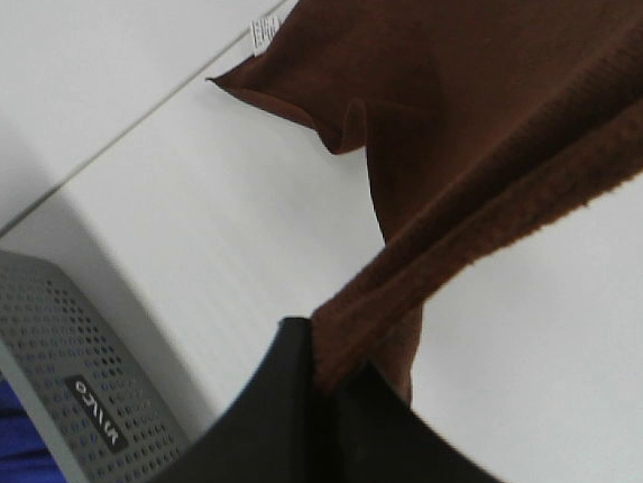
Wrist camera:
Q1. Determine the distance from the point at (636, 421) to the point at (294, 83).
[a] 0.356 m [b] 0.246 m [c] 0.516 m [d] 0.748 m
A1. [a]

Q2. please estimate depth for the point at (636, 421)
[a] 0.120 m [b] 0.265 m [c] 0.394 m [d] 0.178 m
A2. [c]

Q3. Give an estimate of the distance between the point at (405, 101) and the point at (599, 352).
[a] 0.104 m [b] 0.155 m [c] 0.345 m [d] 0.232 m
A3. [d]

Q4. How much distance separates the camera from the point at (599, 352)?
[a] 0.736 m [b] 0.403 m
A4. [b]

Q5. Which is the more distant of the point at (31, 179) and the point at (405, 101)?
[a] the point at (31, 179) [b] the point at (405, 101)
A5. [a]

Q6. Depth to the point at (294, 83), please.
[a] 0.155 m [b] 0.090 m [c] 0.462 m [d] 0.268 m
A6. [c]

